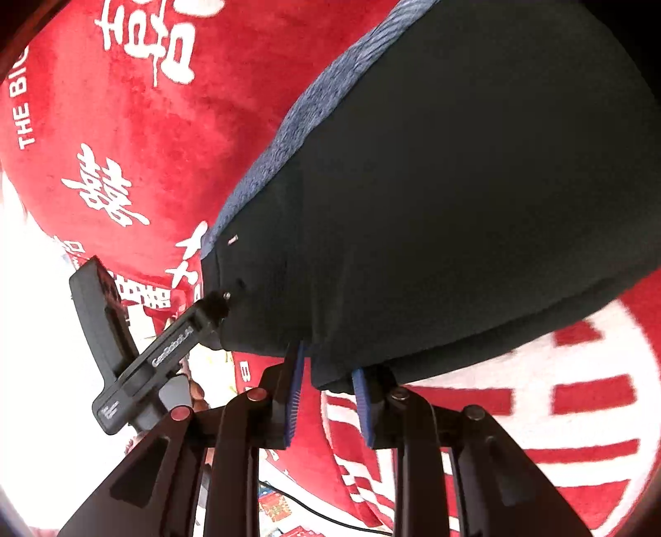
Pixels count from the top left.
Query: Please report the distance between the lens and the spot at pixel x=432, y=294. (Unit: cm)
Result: 9.7
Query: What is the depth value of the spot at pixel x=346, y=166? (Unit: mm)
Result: 136
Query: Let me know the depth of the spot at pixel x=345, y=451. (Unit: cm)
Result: 18.3
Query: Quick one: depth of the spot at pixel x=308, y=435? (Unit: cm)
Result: 22.9
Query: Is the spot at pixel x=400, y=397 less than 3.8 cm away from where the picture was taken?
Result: nope
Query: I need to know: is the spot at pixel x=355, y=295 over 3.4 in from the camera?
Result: yep
